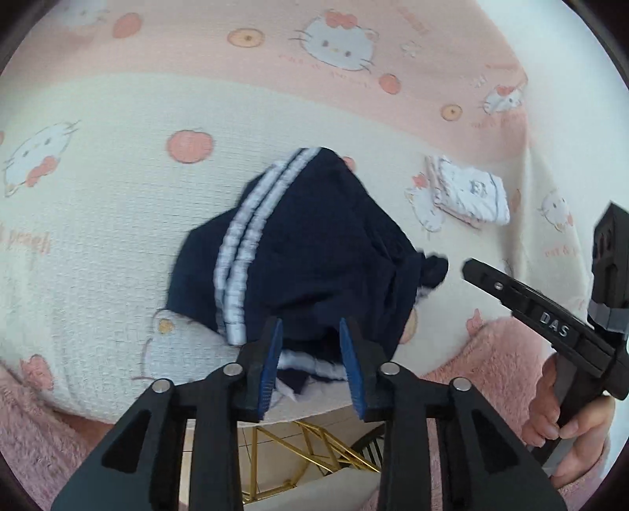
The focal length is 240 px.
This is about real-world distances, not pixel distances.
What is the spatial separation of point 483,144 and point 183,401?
2.617 feet

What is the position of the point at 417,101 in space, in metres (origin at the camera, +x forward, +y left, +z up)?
(0.445, -0.254, 0.383)

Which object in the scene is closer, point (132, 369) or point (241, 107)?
point (132, 369)

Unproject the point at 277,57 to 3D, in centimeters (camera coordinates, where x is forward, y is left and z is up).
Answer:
(31.0, 5.9, 36.0)

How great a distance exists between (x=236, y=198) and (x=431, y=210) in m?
0.316

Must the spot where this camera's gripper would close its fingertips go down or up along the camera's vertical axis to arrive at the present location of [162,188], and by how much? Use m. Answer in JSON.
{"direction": "up", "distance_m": 0.105}

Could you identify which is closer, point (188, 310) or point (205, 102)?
point (188, 310)

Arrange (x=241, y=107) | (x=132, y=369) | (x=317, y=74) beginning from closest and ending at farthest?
(x=132, y=369), (x=241, y=107), (x=317, y=74)

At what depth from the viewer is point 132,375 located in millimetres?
137

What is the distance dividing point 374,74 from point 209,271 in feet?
1.681

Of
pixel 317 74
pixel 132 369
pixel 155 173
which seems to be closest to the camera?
pixel 132 369

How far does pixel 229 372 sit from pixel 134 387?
5.41 inches

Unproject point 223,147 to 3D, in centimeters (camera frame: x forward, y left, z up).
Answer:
(23.3, 9.7, 12.5)

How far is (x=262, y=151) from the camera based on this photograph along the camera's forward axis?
254 millimetres

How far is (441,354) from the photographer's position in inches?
11.30

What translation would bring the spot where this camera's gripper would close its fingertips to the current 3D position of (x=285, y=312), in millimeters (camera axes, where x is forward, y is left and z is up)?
(51, 19, -3)

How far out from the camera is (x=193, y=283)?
0.575 feet

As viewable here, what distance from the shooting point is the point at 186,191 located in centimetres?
20.3

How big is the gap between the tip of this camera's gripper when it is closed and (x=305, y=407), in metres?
0.115

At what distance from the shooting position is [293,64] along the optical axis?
0.326 meters

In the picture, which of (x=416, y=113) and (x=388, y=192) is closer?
(x=388, y=192)

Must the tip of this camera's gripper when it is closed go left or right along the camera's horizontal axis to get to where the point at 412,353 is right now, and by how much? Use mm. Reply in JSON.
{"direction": "right", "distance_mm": 123}

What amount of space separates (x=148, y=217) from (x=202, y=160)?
84 mm

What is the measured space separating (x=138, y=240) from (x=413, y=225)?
1.127 ft

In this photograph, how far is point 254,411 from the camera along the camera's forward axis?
6.7 cm

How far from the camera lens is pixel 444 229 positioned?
14.71 inches

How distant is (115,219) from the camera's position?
163 mm
